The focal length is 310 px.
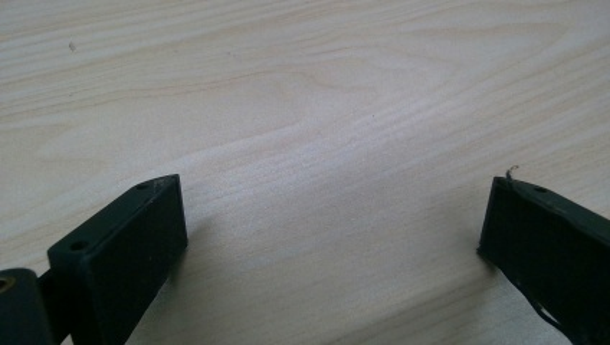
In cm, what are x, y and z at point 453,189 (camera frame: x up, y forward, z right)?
(-0.6, 10.7, 5.1)

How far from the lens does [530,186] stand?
0.253 ft

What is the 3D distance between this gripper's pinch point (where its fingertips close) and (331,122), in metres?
0.03

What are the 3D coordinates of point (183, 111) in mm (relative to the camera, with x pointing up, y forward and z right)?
(24, 123, -48)

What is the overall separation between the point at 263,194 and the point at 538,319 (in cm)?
8.9

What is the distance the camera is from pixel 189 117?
122 mm

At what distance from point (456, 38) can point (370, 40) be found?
39mm

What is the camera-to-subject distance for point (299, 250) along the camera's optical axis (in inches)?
3.89

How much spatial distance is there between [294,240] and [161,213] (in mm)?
42

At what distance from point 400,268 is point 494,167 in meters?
0.05

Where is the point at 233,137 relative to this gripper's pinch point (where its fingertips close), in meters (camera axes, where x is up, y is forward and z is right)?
(0.021, 0.004, -0.036)

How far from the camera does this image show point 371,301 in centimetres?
9.2

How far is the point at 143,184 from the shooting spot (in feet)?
0.26

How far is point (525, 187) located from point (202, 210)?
0.09 metres

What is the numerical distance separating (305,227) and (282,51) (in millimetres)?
80

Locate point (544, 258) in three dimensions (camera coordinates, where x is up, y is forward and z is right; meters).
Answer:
(-0.019, 0.069, 0.053)

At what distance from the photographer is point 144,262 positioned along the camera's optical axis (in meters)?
0.07

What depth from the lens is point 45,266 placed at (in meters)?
0.10

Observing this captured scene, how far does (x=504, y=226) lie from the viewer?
0.261 ft

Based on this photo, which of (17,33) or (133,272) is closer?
(133,272)

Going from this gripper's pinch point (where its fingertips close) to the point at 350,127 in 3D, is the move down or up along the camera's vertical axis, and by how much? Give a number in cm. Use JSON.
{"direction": "up", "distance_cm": 2.5}

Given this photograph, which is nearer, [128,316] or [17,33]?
[128,316]

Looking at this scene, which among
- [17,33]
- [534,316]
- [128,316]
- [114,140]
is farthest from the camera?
[17,33]

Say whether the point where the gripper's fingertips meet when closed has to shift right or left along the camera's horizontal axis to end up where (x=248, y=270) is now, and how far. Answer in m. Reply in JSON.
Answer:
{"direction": "left", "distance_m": 0.027}

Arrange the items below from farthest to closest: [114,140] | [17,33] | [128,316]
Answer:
[17,33]
[114,140]
[128,316]

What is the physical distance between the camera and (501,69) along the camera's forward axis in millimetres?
130

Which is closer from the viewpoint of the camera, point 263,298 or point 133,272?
point 133,272
